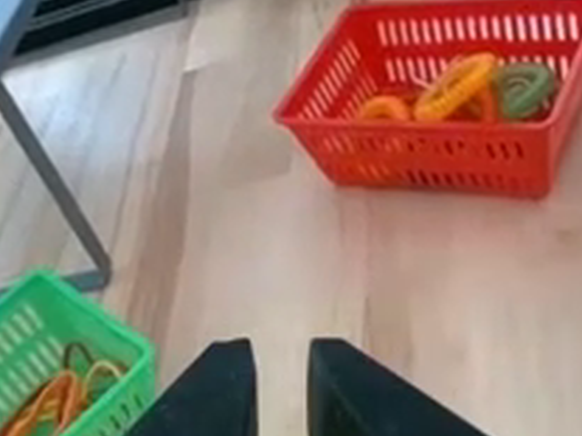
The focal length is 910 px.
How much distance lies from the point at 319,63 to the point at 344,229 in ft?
0.33

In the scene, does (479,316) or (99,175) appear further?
(99,175)

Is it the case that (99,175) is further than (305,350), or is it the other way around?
(99,175)

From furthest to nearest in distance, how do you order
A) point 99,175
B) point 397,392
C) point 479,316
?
1. point 99,175
2. point 479,316
3. point 397,392

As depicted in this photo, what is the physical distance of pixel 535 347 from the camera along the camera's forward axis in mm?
408

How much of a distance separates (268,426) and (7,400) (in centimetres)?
14.8

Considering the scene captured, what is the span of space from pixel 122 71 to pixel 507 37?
1.081 feet

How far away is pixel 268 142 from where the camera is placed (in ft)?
1.94

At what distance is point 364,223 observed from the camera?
1.651 ft

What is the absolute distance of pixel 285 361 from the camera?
448 mm

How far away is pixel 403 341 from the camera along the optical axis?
43.4 centimetres

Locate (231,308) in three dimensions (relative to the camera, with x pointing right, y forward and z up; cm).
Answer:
(-3.3, 48.7, -4.8)

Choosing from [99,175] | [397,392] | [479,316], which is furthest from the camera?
[99,175]

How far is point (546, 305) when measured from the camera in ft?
1.39

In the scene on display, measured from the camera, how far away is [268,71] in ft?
2.14

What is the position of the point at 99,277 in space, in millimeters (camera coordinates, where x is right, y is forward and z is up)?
(-116, 540, -36)

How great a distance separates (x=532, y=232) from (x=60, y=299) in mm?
238

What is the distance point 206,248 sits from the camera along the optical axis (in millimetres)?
531

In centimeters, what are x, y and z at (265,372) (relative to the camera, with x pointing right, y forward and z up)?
(-1.3, 44.6, -7.6)

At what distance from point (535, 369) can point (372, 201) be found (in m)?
0.15

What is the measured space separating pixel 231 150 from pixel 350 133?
12.4cm

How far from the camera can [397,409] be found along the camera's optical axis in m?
0.09

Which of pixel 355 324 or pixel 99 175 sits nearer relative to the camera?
pixel 355 324
